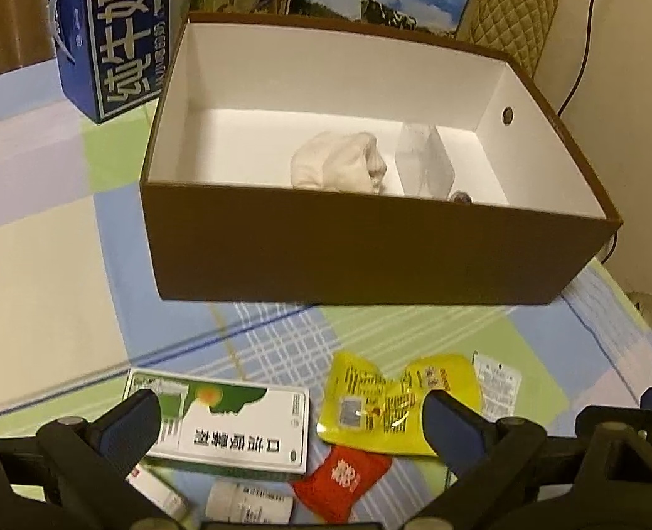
**Question:** How far from the camera would you say the brown box seen at (367,255) is? Report lengths in metres. Answer in a sentence.
**Answer:** The estimated depth of the brown box seen at (367,255) from the camera is 0.309 m.

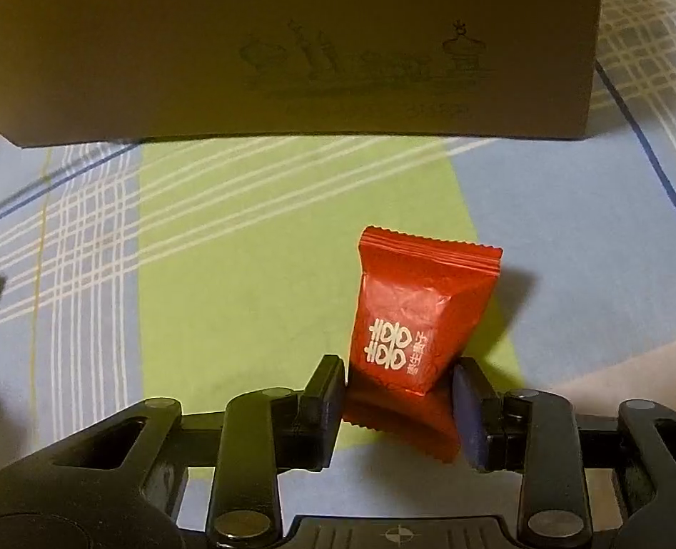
**Question:** How far from the camera would you say the brown cardboard box seen at (293,33) is? Report lengths in metres. Answer in a sentence.
**Answer:** The estimated depth of the brown cardboard box seen at (293,33) from the camera is 0.163 m.

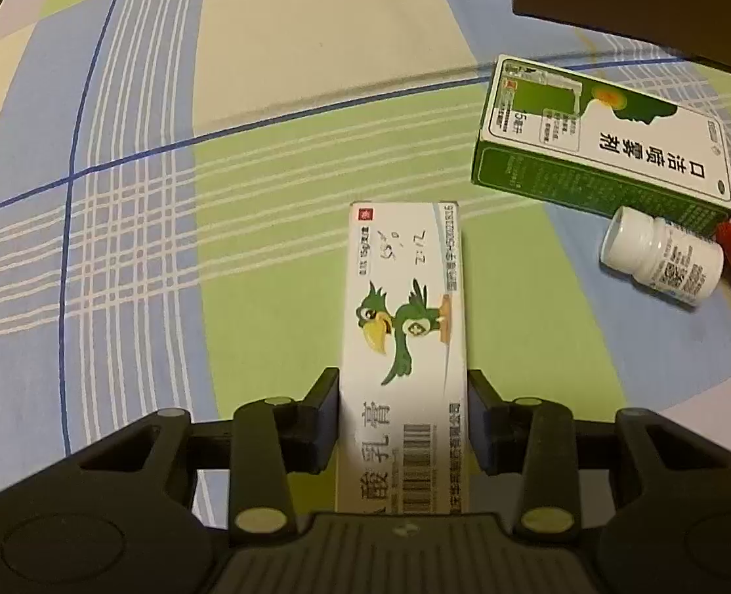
**Question:** How far from the camera would you say the white parrot-printed ointment box seen at (401,317) is? Report lengths in metres. Answer in a sentence.
**Answer:** The estimated depth of the white parrot-printed ointment box seen at (401,317) from the camera is 0.154 m.

